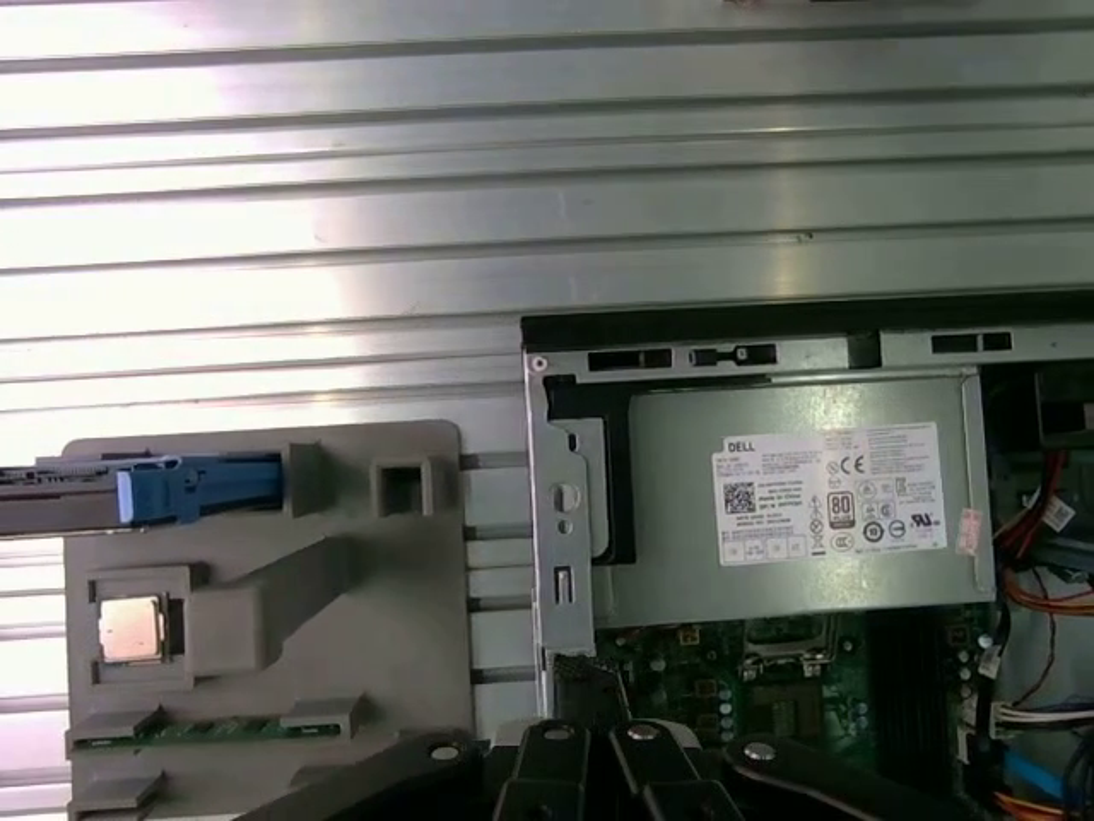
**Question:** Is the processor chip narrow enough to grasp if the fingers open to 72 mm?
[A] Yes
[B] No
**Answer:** [A]

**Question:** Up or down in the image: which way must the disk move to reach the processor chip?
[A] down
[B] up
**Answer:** [A]

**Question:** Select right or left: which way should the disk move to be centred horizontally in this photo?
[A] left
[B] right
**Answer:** [B]

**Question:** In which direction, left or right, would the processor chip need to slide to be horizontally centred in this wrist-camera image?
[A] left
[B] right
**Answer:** [B]

